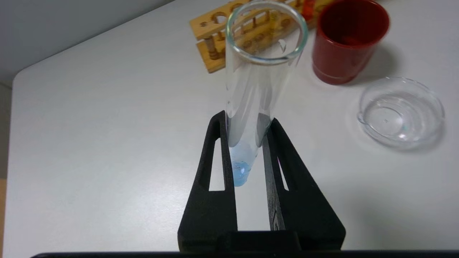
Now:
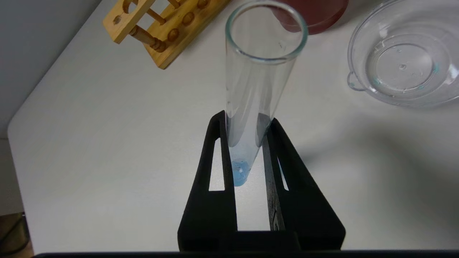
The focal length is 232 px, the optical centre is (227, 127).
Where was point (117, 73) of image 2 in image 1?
[162, 64]
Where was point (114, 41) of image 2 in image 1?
[197, 38]
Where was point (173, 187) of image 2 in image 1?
[194, 167]
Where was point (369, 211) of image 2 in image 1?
[351, 210]
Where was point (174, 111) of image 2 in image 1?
[210, 107]
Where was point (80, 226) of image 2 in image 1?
[78, 185]
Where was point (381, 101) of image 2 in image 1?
[369, 139]
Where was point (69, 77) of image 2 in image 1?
[109, 53]
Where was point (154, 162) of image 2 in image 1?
[180, 143]
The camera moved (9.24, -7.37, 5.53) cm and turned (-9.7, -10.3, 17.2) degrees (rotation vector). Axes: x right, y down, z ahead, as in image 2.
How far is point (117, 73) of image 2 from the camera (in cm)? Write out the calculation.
Match in image 1: (162, 64)
Lens distortion: small
Corrected for the turn = (162, 64) rotated by (9.7, 10.3, -17.2) degrees = (181, 40)
Shift in x = 181 − 117 = 64 px
Pixels from centre = 181 − 227 = -46 px
Depth = (focal length × move right − pixels from centre × move ahead) / shift = (232 × 9.24 − (-46) × 5.53) / 64 = (2143.68 − (-254.38)) / 64 = 2398.06 / 64 = 37.5 cm
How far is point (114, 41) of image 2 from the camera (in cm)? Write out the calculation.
Match in image 1: (197, 38)
Lens distortion: small
Corrected for the turn = (197, 38) rotated by (9.7, 10.3, -17.2) degrees = (205, 0)
Shift in x = 205 − 114 = 91 px
Pixels from centre = 205 − 227 = -22 px
Depth = (focal length × move right − pixels from centre × move ahead) / shift = (232 × 9.24 − (-22) × 5.53) / 91 = (2143.68 − (-121.66)) / 91 = 2265.34 / 91 = 24.9 cm
